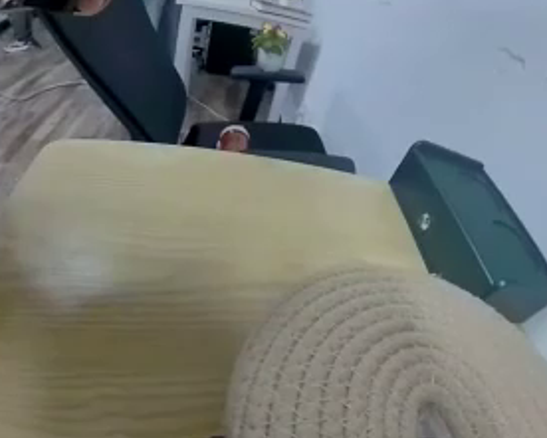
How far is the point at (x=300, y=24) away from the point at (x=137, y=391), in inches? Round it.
Approx. 60 in

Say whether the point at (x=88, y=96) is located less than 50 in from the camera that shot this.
No

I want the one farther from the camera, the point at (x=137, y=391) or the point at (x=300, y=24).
The point at (x=300, y=24)

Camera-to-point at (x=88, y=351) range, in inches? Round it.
Approx. 8 in

